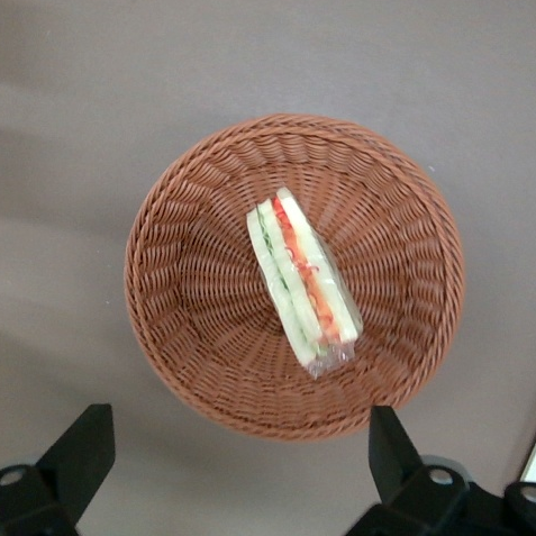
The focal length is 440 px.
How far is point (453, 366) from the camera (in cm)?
44.5
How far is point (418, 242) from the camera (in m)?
0.385
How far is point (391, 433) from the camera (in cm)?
12.5
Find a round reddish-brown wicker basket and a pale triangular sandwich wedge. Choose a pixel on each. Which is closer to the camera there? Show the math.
Round reddish-brown wicker basket: at (174, 333), depth ≈ 41.9 cm
Pale triangular sandwich wedge: at (301, 280), depth ≈ 32.8 cm
Depths: 32.8 < 41.9
Closer to the camera: pale triangular sandwich wedge
